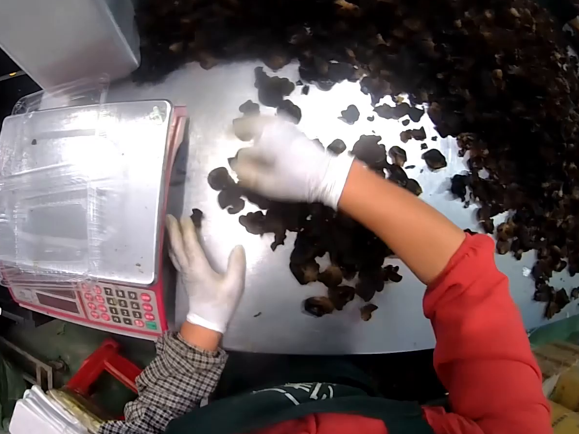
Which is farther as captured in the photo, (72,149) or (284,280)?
(284,280)

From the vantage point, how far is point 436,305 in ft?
0.885

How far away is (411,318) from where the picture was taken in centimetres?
42.1

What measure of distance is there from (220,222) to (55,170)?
0.791 feet

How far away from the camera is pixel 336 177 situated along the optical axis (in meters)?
0.298

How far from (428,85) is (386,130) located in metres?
0.123

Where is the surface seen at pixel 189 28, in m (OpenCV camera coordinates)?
(-0.144, -0.291, 0.372)

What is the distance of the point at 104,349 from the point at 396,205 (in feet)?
4.282

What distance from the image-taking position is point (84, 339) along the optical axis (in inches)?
45.65

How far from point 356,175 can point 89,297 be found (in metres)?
0.372

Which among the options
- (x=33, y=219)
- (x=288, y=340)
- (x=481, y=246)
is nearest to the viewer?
(x=481, y=246)

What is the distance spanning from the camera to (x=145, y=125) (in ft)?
1.006

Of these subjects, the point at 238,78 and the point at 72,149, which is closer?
the point at 72,149

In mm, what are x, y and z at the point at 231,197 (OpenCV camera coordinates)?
(-81, -28, 412)

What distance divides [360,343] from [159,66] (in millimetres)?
535

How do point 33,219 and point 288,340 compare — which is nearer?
point 33,219

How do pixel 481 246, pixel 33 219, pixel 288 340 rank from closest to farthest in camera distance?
pixel 481 246 < pixel 33 219 < pixel 288 340

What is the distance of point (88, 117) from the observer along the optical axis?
0.973 feet

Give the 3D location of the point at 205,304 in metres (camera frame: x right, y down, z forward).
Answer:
(-0.099, 0.106, 0.338)

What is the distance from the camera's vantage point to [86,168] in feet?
0.973

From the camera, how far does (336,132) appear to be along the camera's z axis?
44.1 centimetres

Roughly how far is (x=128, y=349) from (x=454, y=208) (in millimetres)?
1269

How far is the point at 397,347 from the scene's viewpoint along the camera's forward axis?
423 millimetres
